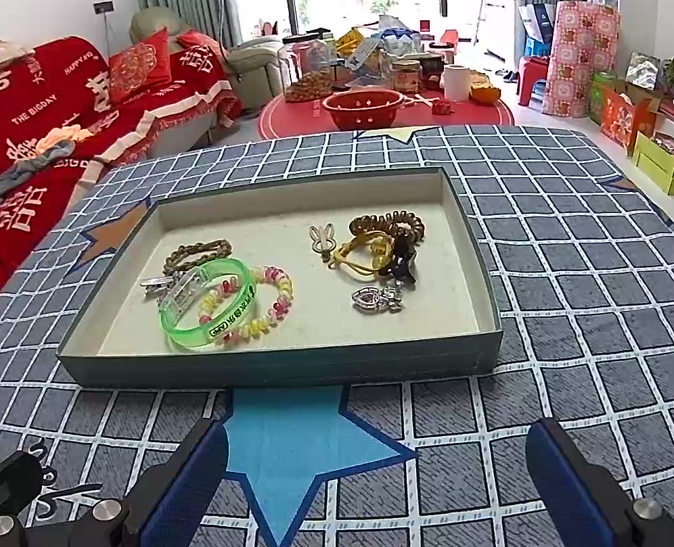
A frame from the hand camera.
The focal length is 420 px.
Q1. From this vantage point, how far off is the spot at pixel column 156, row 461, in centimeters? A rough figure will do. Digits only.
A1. 21

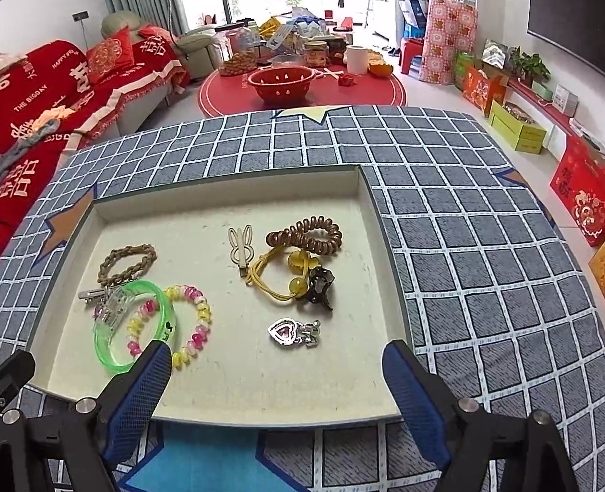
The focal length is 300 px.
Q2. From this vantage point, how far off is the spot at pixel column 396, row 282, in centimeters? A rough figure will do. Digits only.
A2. 19

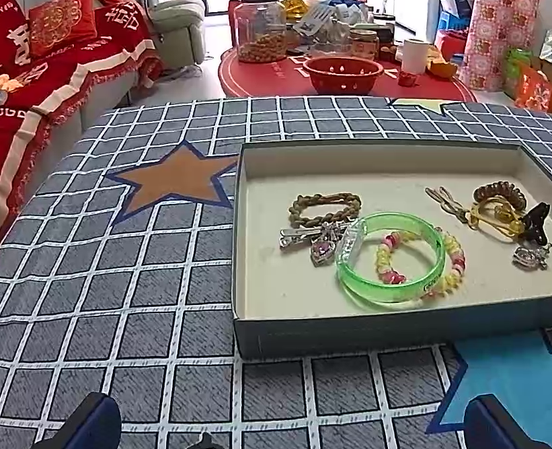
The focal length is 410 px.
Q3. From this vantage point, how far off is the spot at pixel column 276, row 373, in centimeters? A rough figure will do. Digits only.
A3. 22

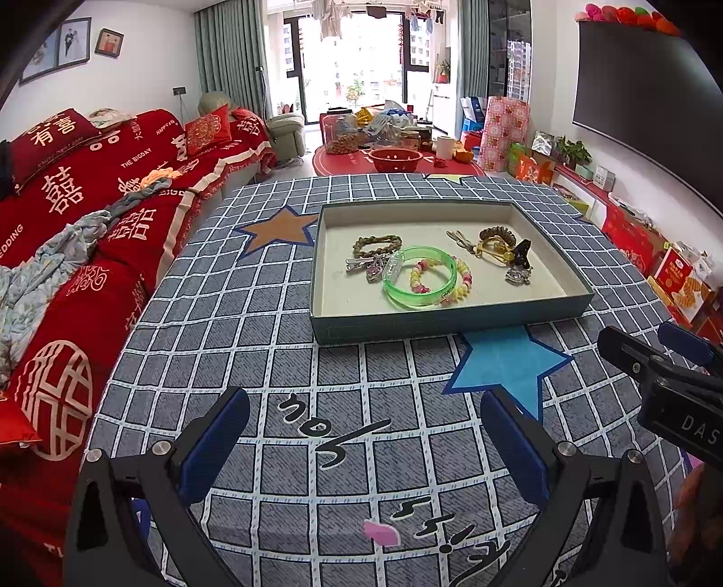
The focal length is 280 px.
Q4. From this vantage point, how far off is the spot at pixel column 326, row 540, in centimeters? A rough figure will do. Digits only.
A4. 13

